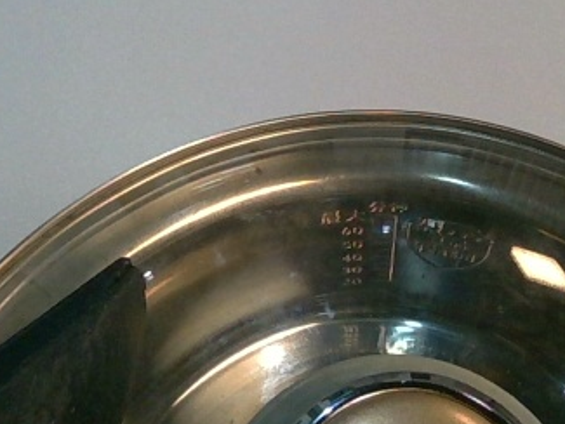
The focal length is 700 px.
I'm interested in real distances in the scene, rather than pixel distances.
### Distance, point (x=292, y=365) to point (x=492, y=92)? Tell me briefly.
About 25.6 centimetres, straight-line.

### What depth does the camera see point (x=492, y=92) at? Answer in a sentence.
I'd estimate 41.7 centimetres.

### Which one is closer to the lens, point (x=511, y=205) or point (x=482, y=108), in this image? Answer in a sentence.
The nearer one is point (x=511, y=205).

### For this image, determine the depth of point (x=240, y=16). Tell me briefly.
47.2 centimetres from the camera.

